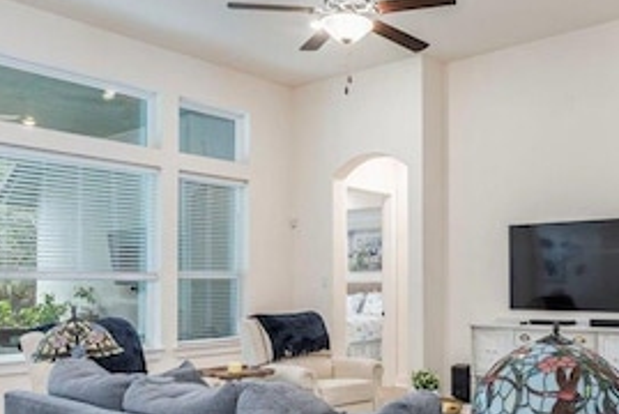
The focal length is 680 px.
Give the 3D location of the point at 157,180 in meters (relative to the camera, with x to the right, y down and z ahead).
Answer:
(-1.35, -0.22, 6.52)

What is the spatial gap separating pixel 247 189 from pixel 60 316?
2.24 meters

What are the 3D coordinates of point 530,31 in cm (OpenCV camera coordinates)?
(190, -149, 570)

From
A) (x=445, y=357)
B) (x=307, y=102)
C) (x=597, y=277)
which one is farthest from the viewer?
(x=307, y=102)

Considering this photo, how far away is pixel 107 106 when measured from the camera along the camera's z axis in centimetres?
635

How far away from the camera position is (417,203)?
20.5 ft

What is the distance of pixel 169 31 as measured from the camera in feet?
20.1

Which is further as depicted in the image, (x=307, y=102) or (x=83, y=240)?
(x=307, y=102)

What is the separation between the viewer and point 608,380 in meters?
1.40

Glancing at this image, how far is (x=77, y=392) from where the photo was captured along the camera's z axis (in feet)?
8.27

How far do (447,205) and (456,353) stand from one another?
143cm

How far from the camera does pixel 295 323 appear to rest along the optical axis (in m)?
6.08

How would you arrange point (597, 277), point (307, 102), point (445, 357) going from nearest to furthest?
point (597, 277) → point (445, 357) → point (307, 102)

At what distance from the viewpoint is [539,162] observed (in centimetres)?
582

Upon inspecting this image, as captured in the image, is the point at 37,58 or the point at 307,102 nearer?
the point at 37,58

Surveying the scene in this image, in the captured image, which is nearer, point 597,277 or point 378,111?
point 597,277

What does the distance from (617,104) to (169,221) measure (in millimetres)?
4100

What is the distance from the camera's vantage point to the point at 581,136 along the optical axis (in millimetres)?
5579

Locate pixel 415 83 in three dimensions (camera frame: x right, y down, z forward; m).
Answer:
(1.03, -1.15, 6.42)

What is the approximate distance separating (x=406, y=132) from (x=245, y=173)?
1.77 metres

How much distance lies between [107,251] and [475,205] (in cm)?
334

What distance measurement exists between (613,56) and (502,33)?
94 centimetres

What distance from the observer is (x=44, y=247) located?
5861 mm
